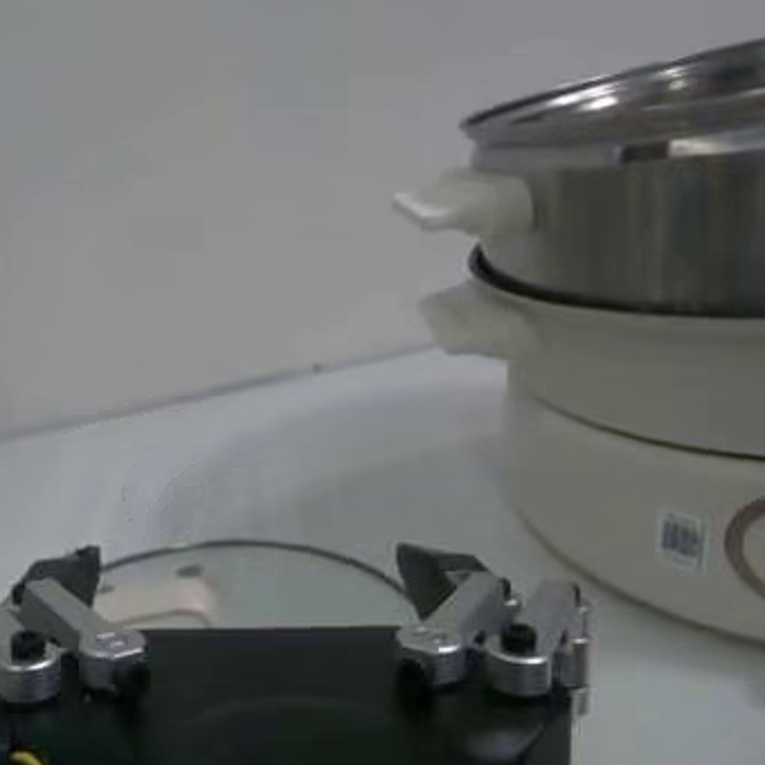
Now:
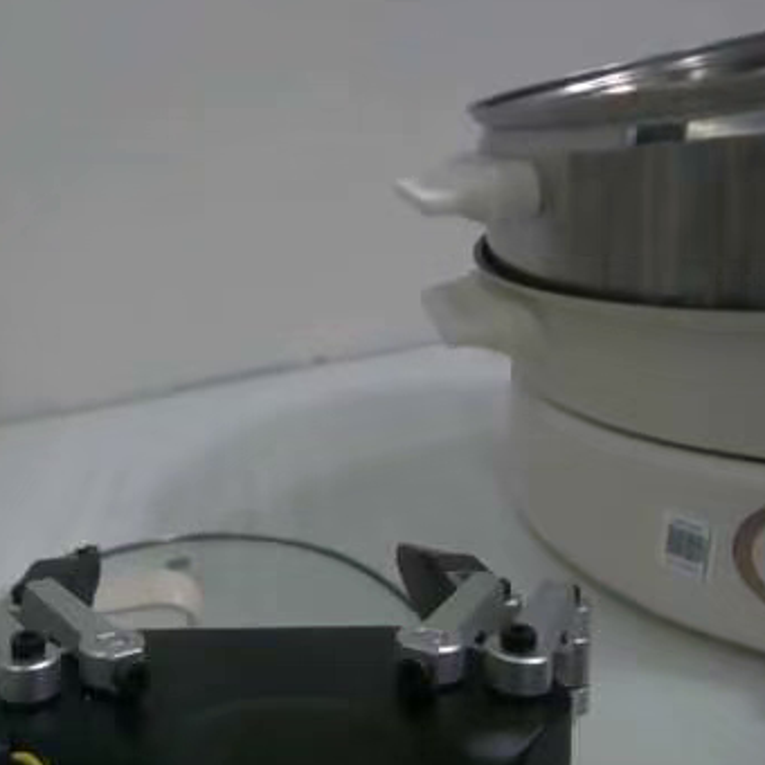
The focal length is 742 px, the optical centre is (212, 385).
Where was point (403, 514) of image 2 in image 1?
[408, 516]
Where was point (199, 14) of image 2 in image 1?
[191, 31]
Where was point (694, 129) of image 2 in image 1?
[676, 147]
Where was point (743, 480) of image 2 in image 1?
[734, 476]
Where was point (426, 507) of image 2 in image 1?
[428, 509]
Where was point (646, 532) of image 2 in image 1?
[643, 528]
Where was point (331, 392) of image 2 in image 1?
[331, 398]
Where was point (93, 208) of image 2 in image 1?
[91, 222]
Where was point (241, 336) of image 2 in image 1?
[240, 345]
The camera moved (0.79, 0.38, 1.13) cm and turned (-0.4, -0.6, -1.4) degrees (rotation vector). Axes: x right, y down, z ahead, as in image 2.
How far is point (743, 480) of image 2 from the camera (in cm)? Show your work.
Same point in image 1: (734, 476)
Lens distortion: too large to triangulate
Estimated depth ≈ 26.4 cm
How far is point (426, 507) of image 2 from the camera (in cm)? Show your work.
Same point in image 1: (428, 509)
Lens distortion: small
Corrected for the turn = (428, 509) rotated by (0.4, 0.6, 1.4) degrees = (433, 509)
Parallax in x = 433 - 426 = 7 px, too small to triangulate
Estimated depth ≈ 44.3 cm
